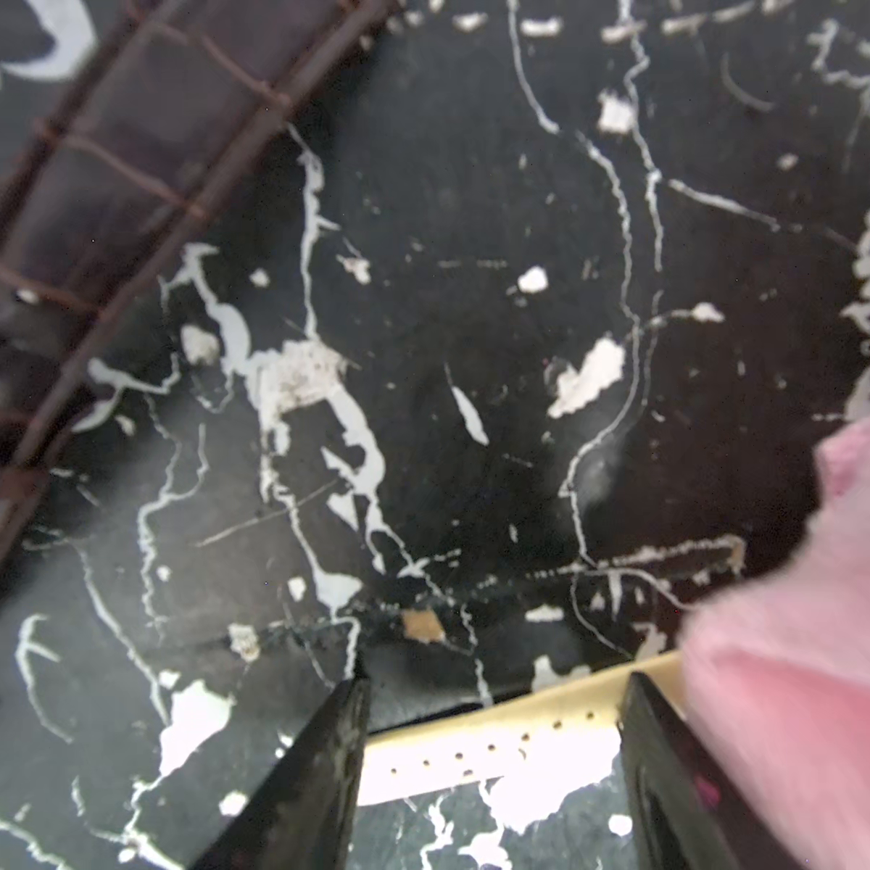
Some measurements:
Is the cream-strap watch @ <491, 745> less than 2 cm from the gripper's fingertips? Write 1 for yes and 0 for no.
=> 1
